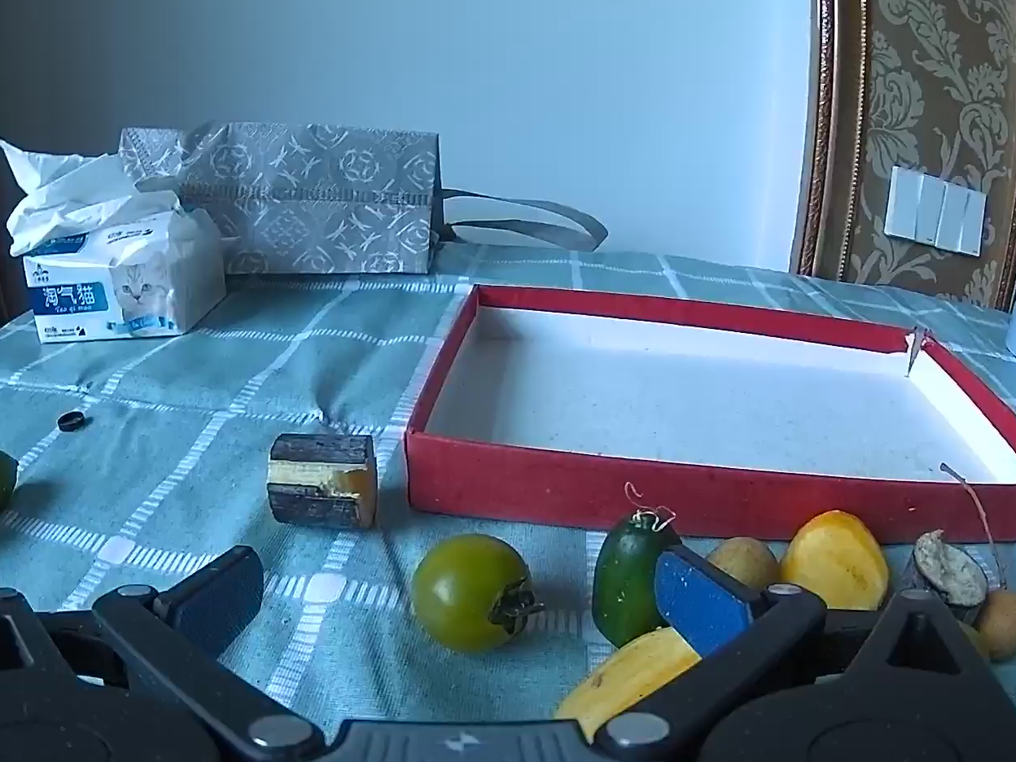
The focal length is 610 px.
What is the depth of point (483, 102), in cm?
69.7
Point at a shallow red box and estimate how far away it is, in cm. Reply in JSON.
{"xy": [729, 499], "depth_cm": 20.0}
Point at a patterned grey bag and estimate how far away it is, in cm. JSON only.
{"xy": [313, 198], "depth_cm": 47.5}
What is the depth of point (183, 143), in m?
0.45
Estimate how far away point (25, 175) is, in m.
0.34
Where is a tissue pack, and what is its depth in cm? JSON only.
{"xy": [122, 279], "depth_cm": 35.7}
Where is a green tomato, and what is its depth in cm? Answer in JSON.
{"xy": [472, 602], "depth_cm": 15.9}
